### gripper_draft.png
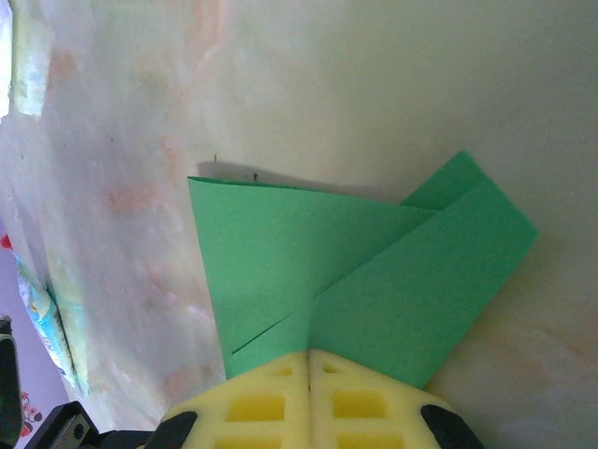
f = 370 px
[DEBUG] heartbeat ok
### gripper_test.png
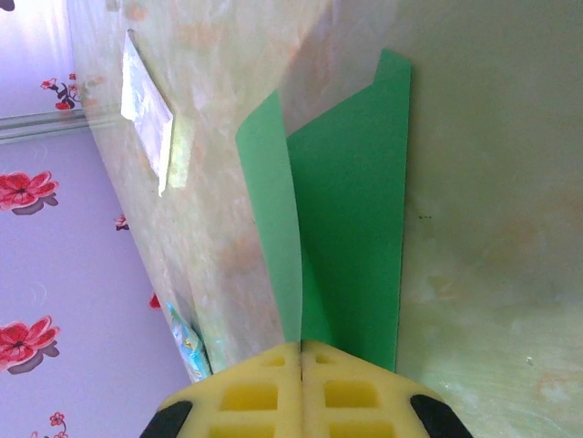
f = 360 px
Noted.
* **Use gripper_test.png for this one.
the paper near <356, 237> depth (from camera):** 13.5 cm
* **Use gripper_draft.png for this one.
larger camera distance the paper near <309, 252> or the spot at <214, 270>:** The spot at <214, 270>
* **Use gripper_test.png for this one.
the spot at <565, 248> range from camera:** 8.6 cm
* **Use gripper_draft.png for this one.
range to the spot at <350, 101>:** 6.6 cm
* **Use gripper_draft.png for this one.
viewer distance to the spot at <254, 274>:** 10.1 cm
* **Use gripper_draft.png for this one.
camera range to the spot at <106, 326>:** 24.8 cm
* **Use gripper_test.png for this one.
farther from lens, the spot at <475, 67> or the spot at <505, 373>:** The spot at <505, 373>
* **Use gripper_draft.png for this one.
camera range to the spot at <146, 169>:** 13.3 cm
